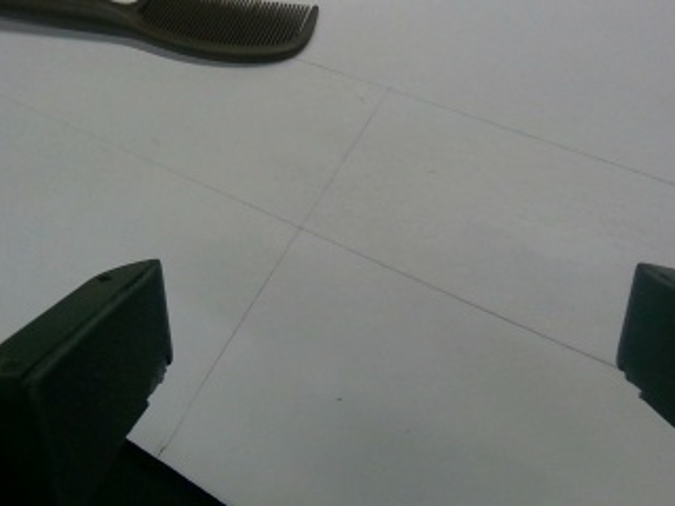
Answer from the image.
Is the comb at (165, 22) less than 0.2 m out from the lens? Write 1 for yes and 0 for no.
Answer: 0
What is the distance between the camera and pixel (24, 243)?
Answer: 22 cm.
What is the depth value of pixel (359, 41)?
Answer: Looks like 26 cm.
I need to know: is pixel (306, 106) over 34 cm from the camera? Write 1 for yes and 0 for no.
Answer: 0
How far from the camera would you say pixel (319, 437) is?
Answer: It's 17 cm away.
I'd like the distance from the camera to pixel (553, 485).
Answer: Approximately 16 cm.
